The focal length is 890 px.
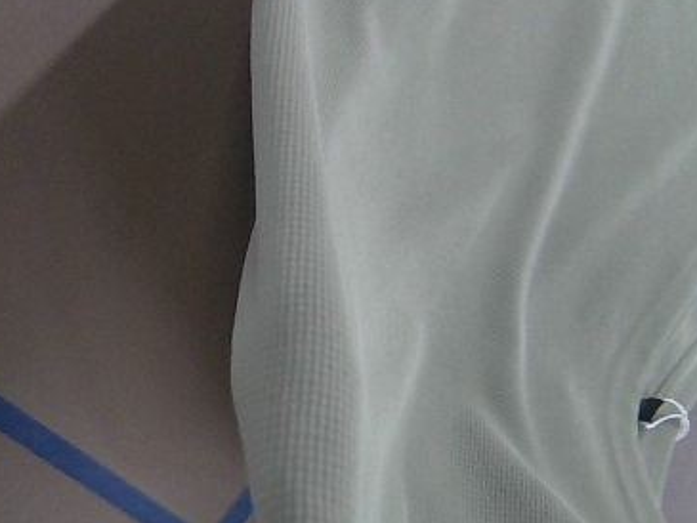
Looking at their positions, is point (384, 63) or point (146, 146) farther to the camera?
point (384, 63)

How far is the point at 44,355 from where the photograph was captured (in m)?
0.300

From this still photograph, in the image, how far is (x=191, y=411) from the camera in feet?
1.093

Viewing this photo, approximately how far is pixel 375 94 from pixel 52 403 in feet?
0.545

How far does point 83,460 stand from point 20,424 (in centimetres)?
2.7

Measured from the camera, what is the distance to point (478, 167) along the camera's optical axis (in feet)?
1.264

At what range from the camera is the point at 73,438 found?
30.8cm

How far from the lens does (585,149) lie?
41.9 centimetres

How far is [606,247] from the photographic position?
0.435 m

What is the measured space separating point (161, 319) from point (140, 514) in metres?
0.074

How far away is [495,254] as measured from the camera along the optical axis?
0.393 metres

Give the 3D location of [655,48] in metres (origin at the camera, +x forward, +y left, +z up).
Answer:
(0.439, -0.146, 0.101)

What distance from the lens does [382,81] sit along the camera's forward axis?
0.347 meters

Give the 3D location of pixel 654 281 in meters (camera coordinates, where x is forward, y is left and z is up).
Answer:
(0.456, -0.152, -0.010)

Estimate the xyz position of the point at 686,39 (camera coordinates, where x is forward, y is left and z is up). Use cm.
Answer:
(45.1, -16.4, 10.8)

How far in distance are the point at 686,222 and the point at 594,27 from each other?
0.118 m

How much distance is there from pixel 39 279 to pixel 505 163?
8.01 inches

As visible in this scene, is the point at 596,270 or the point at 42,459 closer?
the point at 42,459

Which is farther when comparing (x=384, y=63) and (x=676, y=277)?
(x=676, y=277)

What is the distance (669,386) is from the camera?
0.475 metres

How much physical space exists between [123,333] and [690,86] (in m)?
0.307

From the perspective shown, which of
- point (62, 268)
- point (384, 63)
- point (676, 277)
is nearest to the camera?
point (62, 268)

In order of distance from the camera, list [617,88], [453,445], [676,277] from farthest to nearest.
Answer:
1. [676,277]
2. [617,88]
3. [453,445]
